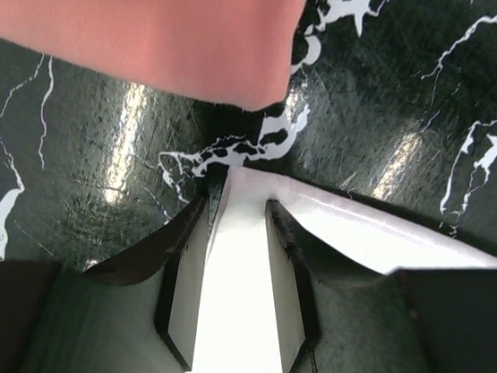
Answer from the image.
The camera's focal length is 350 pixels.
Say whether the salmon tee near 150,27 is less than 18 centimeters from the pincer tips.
Yes.
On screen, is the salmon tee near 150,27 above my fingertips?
Yes.
